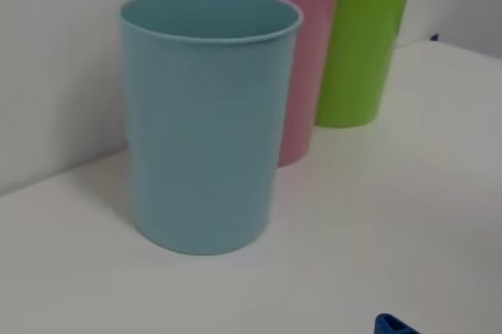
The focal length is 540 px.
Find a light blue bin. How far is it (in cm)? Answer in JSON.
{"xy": [205, 96], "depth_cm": 44.2}
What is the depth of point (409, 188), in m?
0.642
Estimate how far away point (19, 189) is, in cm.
64.3
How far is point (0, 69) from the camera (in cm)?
56.6
